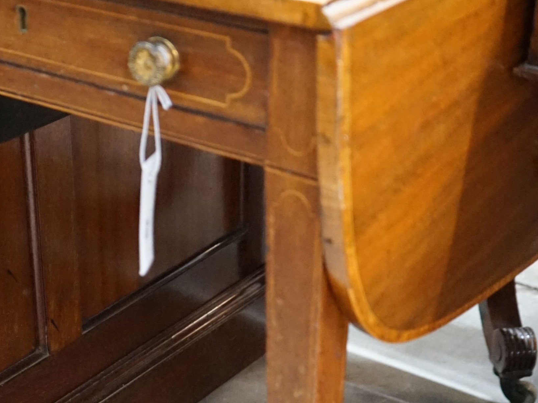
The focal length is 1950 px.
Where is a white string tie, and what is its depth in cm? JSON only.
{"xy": [149, 174], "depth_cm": 167.0}
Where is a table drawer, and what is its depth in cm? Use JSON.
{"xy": [55, 31], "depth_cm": 165.9}
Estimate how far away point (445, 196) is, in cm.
169.0
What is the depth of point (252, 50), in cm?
154.2
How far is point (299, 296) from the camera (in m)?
1.61
